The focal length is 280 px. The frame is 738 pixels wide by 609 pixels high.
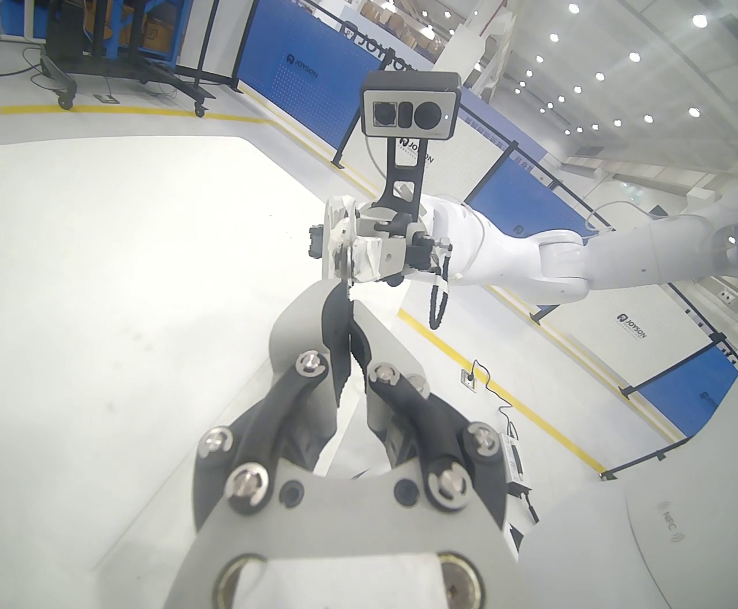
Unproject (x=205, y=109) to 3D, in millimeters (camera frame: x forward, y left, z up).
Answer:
(2237, 1292, 1648)

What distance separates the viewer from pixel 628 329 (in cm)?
285.7

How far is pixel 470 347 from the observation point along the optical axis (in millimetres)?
1989

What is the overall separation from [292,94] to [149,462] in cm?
385.5

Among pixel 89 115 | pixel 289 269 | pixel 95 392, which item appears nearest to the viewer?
pixel 95 392

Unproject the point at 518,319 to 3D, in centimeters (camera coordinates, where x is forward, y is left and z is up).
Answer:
(292.9, -171.8, -16.6)

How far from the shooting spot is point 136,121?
1.72 m

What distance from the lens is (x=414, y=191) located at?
0.843 feet

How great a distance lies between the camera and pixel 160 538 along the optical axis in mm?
193

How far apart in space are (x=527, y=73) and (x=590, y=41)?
1.19 meters

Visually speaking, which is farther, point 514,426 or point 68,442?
point 514,426

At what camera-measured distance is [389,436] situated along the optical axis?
88 mm

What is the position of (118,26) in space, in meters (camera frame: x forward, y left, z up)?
(1.751, 1.764, 2.043)

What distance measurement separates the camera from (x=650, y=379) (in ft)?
9.65

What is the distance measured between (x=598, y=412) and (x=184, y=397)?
10.979ft

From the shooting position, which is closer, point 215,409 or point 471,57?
point 215,409

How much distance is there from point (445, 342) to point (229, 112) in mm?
2944

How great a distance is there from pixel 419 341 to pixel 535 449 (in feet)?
3.06

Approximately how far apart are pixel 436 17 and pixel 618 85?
9.992 ft

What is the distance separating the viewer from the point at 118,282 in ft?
0.98

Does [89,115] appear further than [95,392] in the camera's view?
Yes

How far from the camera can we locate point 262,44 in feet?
9.52

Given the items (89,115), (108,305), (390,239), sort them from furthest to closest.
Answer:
(89,115), (108,305), (390,239)
